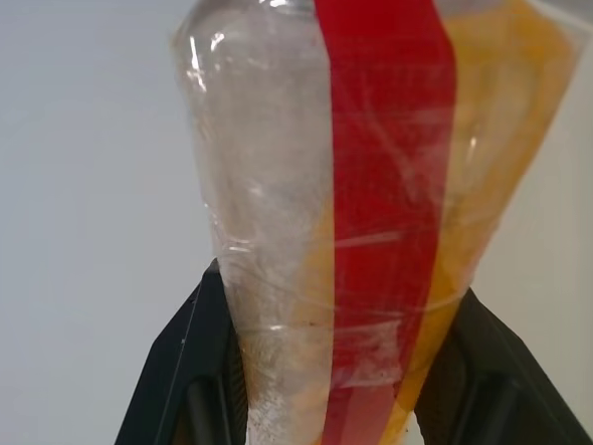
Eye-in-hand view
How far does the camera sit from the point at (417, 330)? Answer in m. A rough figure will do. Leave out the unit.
0.06
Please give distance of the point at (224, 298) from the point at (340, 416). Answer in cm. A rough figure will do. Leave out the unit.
3
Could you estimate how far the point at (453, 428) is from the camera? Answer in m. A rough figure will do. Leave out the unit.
0.07
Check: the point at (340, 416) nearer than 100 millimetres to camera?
Yep.
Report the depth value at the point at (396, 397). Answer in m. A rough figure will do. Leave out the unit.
0.07
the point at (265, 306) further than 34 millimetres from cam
Yep.
